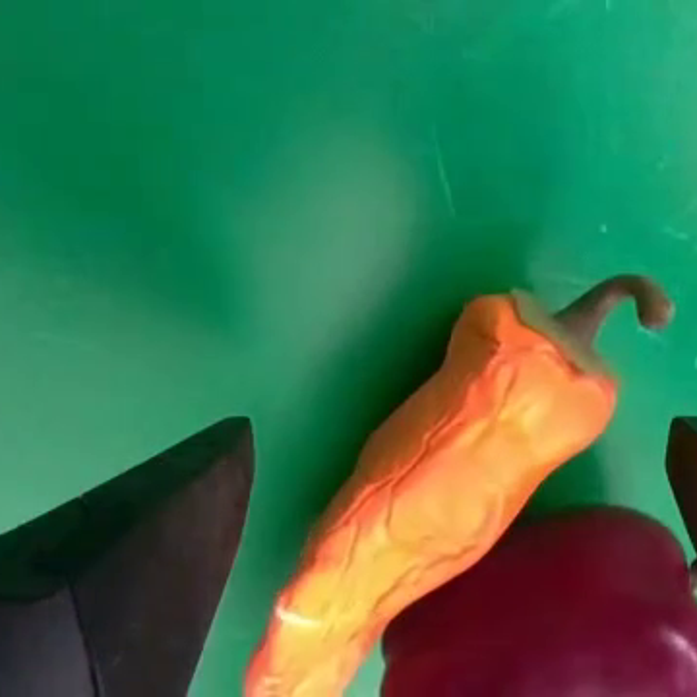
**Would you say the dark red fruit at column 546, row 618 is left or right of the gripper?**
right

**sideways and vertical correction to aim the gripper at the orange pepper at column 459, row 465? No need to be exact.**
left 0 centimeters, down 1 centimeter

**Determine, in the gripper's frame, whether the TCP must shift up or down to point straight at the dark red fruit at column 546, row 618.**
down

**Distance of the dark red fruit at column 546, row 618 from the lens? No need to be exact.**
about 14 centimeters

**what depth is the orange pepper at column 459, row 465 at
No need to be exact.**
about 12 centimeters

